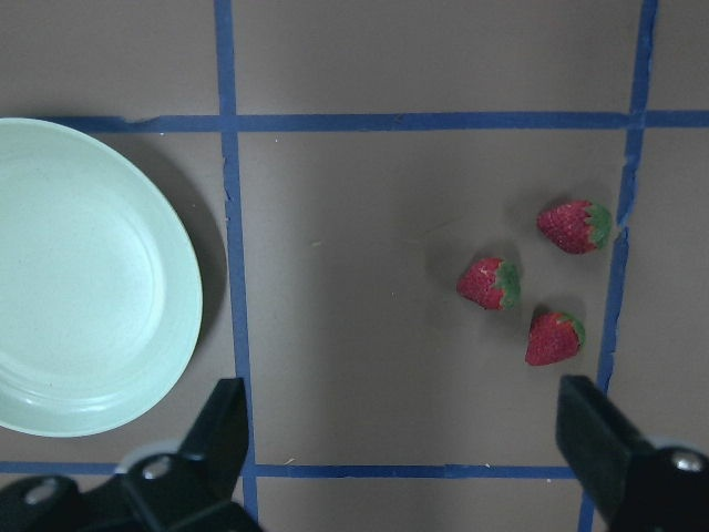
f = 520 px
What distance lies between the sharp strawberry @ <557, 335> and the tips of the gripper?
17.7 cm
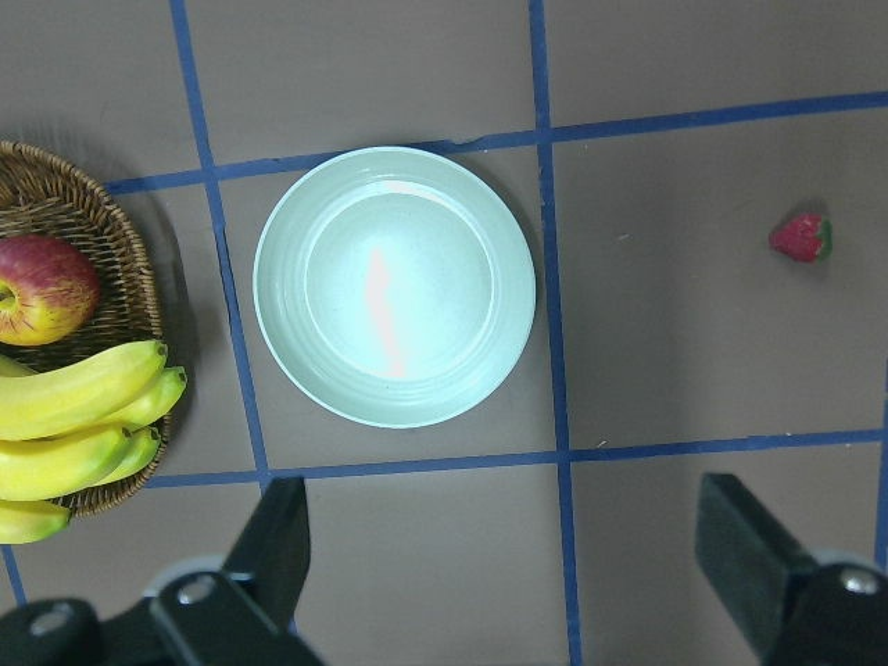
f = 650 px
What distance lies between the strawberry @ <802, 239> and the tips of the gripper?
35.2 cm
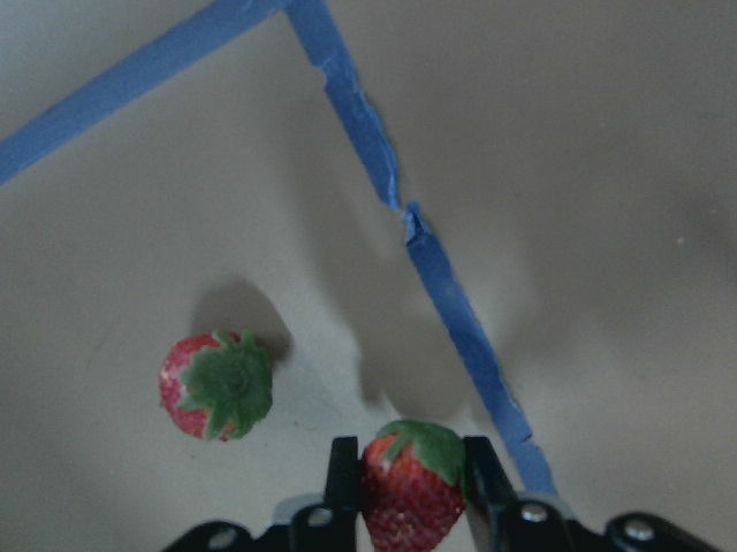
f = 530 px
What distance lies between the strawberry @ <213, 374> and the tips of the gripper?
6.5 cm
